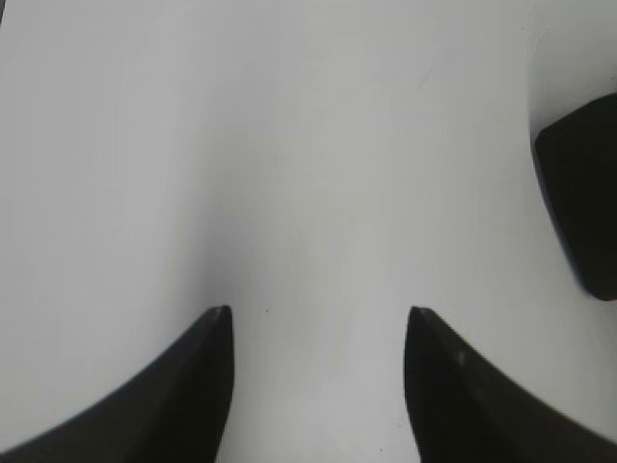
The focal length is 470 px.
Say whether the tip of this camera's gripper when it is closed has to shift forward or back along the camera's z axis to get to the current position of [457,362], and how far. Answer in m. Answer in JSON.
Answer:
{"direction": "back", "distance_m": 0.030}

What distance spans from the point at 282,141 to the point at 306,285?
12.7 cm

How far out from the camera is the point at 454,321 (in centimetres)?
37.3

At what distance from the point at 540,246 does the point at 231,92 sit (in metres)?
0.29

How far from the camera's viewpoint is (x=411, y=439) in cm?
35.3

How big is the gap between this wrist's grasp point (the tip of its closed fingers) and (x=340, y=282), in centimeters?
26.3

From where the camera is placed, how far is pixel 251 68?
430mm

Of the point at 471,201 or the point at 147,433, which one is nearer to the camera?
the point at 147,433

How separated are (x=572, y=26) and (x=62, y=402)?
21.04 inches

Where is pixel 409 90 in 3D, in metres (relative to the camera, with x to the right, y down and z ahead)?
(0.087, -0.114, 0.422)

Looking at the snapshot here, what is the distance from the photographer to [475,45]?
43.1 cm

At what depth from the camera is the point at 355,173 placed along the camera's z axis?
404 millimetres

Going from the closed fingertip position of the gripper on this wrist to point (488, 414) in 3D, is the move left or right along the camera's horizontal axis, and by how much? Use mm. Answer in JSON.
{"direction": "right", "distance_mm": 25}

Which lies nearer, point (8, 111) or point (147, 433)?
point (147, 433)

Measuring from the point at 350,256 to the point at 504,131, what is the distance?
0.566 feet

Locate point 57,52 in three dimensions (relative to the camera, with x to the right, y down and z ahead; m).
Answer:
(-0.233, -0.152, 0.438)

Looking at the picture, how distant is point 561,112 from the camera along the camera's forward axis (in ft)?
1.36

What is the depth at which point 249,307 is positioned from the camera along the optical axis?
37.8 centimetres

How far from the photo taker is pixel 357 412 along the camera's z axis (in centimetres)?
35.7

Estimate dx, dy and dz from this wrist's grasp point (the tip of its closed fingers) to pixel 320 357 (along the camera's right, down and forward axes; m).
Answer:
(0.005, 0.076, 0.248)

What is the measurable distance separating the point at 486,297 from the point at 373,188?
4.93 inches

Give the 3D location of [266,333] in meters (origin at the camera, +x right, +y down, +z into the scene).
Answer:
(-0.035, 0.091, 0.373)

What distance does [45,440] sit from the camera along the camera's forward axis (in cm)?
6.5

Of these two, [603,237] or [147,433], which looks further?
[603,237]

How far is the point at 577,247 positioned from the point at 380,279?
0.16m
